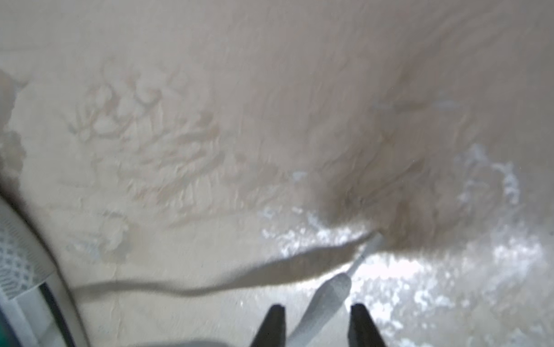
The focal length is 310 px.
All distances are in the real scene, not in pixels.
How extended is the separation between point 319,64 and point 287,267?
0.246ft

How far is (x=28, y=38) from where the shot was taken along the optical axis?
14.0 centimetres

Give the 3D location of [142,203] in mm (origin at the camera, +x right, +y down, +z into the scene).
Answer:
(-58, 12, 146)

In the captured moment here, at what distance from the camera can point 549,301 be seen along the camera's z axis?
3.63 inches

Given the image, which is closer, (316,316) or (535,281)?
(535,281)

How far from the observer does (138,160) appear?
13.9 centimetres

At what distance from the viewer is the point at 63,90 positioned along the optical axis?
0.142m

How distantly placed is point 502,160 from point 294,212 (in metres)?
0.072

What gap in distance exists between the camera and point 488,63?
0.258ft

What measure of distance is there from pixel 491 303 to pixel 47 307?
0.203 metres

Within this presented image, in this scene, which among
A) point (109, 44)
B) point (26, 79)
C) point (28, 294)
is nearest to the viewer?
point (109, 44)

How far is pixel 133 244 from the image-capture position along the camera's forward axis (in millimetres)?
157

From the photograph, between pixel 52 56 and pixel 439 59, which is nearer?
pixel 439 59

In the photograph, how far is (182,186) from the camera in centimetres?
13.5

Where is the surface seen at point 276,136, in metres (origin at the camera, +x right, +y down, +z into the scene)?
(0.000, -0.013, 0.111)

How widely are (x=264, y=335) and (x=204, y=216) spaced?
0.063m

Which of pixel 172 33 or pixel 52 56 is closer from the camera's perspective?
pixel 172 33

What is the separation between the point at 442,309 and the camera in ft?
0.353

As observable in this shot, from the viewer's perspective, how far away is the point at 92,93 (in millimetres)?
137

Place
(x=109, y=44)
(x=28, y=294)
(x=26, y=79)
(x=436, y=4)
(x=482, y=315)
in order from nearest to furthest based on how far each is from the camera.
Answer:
(x=436, y=4) → (x=482, y=315) → (x=109, y=44) → (x=26, y=79) → (x=28, y=294)

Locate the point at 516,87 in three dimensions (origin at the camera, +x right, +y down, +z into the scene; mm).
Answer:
(68, -23, 78)

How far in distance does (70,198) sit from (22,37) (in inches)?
2.70

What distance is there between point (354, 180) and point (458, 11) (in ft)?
0.188
